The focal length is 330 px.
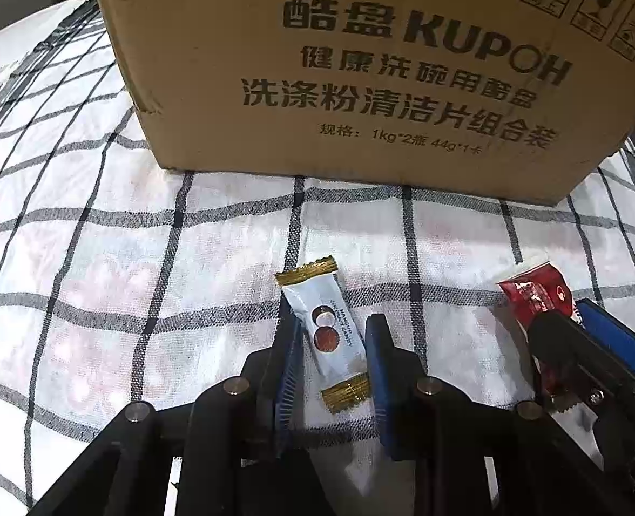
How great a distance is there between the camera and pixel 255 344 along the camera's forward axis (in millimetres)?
125

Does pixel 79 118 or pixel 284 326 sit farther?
pixel 79 118

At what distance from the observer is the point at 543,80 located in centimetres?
8.7

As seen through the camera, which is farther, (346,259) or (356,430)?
(346,259)

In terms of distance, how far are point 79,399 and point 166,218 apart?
9.5 cm

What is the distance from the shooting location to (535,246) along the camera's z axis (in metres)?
0.152

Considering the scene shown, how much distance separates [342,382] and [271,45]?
0.395ft

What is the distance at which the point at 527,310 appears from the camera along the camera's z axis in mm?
104

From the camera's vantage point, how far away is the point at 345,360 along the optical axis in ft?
0.390

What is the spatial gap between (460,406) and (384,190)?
115mm

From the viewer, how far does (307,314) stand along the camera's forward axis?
0.123 m

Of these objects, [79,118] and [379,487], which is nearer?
[379,487]

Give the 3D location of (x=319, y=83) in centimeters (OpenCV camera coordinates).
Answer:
(0.0, -6.1, 10.5)

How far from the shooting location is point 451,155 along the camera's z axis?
0.134 metres

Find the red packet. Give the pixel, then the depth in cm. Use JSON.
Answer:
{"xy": [536, 291], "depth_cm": 10.5}

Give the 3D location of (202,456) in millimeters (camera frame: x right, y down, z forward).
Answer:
(-24, 41, 57)

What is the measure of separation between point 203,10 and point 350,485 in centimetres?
16.9

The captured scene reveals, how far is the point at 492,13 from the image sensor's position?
0.228 ft

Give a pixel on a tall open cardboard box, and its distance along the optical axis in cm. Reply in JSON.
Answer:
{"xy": [380, 34], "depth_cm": 8.4}
